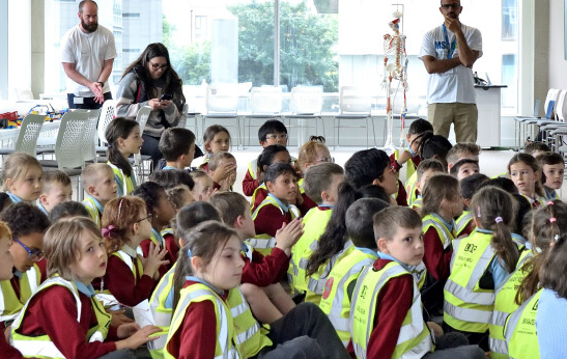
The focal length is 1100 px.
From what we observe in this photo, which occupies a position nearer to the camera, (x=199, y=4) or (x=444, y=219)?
(x=444, y=219)

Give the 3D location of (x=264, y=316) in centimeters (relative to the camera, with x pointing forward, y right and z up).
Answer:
(409, -7, -50)

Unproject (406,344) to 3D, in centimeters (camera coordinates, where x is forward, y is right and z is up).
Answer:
(381, 42, -56)

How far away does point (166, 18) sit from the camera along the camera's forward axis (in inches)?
750

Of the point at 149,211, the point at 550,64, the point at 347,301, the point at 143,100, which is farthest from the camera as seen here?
the point at 550,64

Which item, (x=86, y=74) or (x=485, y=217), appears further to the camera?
(x=86, y=74)

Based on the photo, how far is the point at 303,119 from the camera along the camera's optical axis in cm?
1820

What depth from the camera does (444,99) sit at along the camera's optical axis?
9.10m

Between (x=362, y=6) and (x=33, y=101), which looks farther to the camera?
(x=362, y=6)

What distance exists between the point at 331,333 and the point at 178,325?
0.88 metres

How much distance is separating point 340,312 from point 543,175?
218 centimetres

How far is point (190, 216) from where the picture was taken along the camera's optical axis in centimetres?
403

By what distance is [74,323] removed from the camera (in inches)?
135

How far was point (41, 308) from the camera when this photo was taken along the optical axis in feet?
11.4

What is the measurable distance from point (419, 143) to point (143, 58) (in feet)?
7.91

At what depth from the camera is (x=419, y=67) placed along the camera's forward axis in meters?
18.7

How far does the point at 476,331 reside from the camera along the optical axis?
4.18 meters

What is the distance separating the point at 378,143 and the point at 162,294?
14.4 m

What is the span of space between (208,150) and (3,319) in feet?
11.1

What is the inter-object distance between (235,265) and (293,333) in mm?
766

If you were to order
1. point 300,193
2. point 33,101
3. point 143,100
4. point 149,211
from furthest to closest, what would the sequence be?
point 33,101 > point 143,100 > point 300,193 > point 149,211

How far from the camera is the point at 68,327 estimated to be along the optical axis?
11.3ft

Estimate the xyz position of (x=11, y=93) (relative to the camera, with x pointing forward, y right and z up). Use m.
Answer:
(16.27, -4.08, 1.28)
